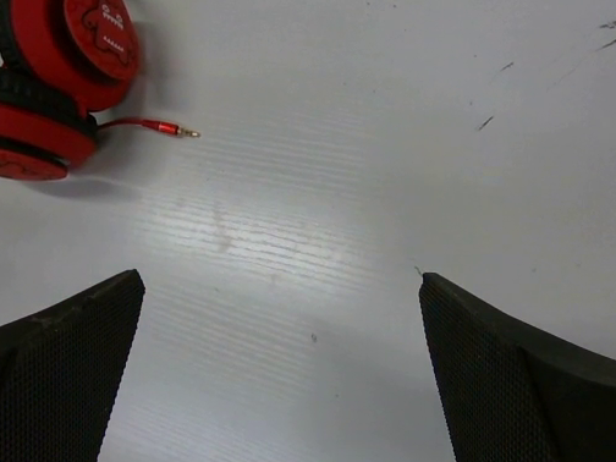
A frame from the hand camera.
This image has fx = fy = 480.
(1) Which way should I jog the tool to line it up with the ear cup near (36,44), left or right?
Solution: Left.
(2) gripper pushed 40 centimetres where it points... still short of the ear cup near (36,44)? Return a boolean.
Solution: False
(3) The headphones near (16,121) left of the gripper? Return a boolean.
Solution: True
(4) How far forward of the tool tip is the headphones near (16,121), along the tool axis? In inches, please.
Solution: 5.2 inches.
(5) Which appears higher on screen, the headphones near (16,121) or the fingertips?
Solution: The headphones near (16,121).
